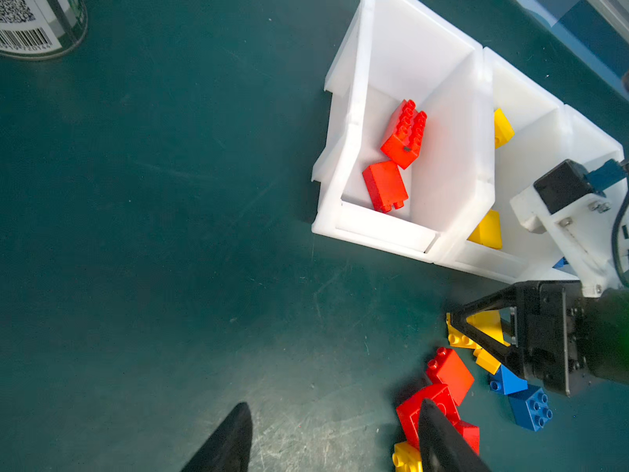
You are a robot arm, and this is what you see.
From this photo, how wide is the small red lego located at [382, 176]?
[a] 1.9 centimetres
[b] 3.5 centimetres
b
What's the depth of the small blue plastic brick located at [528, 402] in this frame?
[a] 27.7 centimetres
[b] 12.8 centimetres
a
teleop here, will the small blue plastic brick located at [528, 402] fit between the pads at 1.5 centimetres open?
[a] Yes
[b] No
b
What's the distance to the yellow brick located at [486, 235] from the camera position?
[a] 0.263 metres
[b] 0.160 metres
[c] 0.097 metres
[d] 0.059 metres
a
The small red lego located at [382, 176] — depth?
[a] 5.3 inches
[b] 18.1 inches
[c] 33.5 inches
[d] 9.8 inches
d
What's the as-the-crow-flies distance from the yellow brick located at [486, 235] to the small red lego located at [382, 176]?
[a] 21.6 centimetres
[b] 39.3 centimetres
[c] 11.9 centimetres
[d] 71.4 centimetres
c
